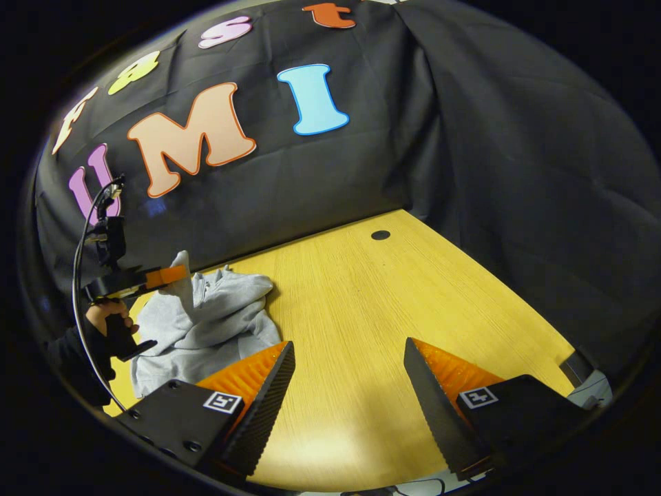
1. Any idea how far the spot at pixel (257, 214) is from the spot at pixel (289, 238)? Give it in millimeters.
It's about 139 mm.
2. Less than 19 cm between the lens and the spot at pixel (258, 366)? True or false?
True
